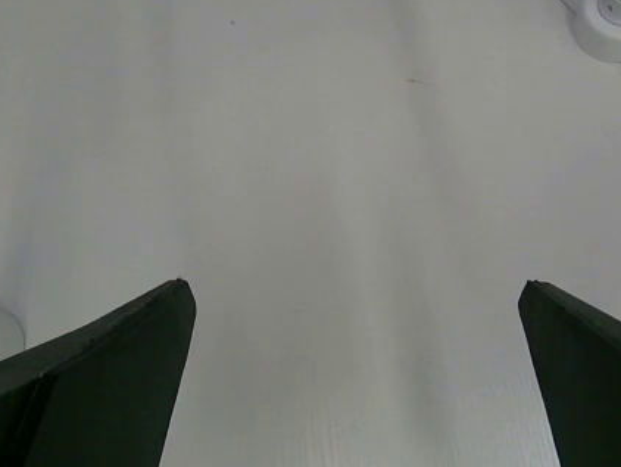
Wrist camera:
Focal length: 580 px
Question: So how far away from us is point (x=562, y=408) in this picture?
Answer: 11.9 centimeters

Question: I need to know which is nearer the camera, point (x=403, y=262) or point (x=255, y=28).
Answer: point (x=403, y=262)

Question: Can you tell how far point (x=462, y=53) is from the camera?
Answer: 42.0 centimeters

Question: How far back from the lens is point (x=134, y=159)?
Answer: 46.0 centimeters

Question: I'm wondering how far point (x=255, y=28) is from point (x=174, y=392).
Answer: 38.8 centimeters

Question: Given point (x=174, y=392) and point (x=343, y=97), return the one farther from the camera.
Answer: point (x=343, y=97)

